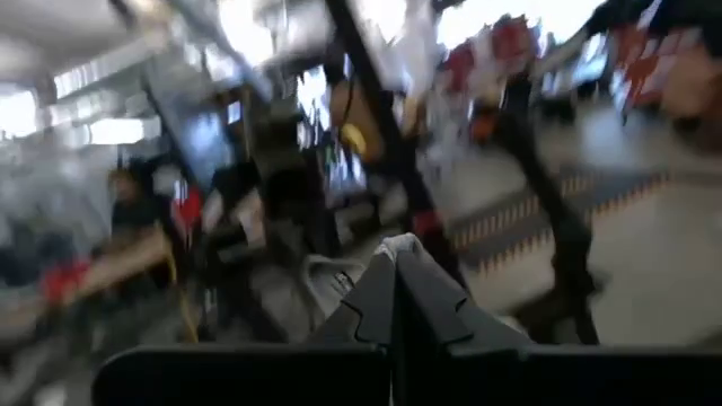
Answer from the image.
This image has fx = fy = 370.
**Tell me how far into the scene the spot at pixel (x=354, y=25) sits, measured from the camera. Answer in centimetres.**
I'd say 62.6 cm.

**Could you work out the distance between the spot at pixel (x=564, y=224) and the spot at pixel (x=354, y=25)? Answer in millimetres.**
Looks like 550 mm.

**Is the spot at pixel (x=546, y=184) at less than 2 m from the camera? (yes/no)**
yes

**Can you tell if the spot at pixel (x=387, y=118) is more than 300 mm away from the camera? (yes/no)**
yes

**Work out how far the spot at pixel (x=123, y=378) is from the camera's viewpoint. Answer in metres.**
0.035 m.

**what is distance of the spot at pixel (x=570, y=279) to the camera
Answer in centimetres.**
It's about 74.2 cm away.

